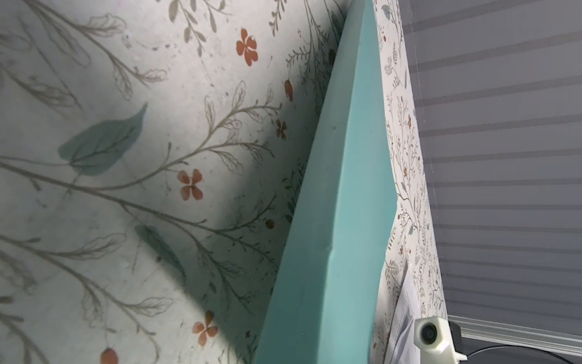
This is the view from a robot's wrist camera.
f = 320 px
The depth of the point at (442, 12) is four hundred fifty-seven millimetres.
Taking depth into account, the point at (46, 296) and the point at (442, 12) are five hundred twenty-seven millimetres apart.
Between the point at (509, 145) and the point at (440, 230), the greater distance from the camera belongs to the point at (440, 230).
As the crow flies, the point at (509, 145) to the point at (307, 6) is four hundred sixty millimetres.
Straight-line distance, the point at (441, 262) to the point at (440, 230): one hundred eight millimetres.
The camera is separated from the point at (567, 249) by five hundred sixty-six millimetres.
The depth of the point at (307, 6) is two hundred thirty-four millimetres.
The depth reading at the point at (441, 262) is seven hundred forty-two millimetres.
